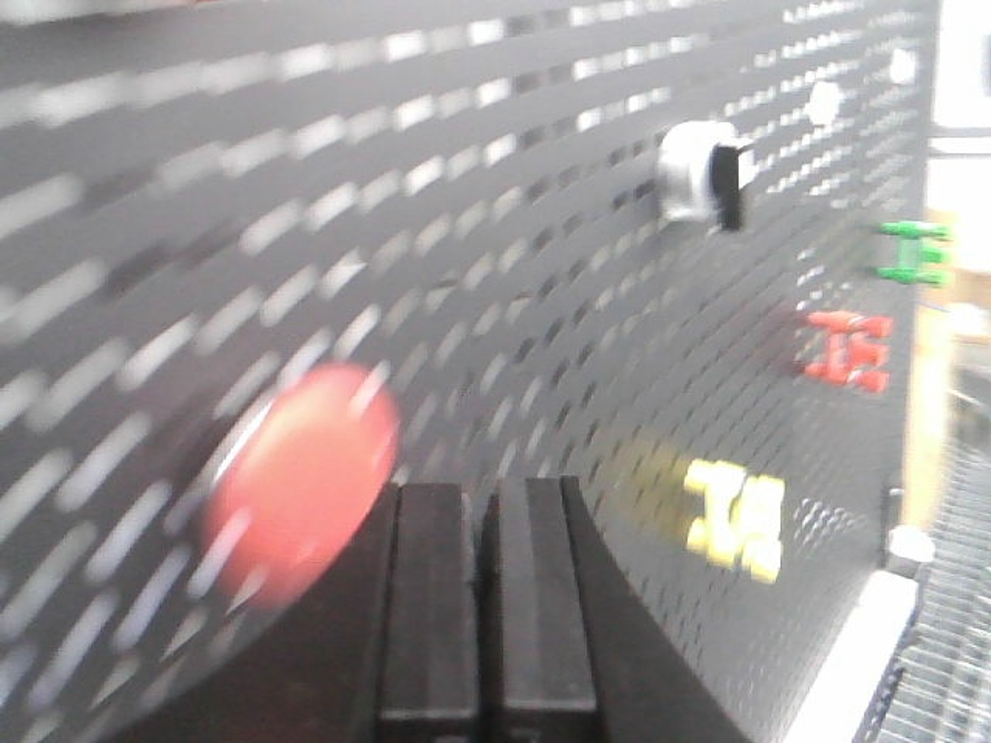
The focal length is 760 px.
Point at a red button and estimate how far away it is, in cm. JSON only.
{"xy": [302, 480], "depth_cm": 16.1}
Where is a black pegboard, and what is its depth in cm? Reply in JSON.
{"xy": [513, 308], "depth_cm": 23.8}
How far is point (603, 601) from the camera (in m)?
0.084
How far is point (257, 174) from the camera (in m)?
0.163
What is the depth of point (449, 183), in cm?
20.5
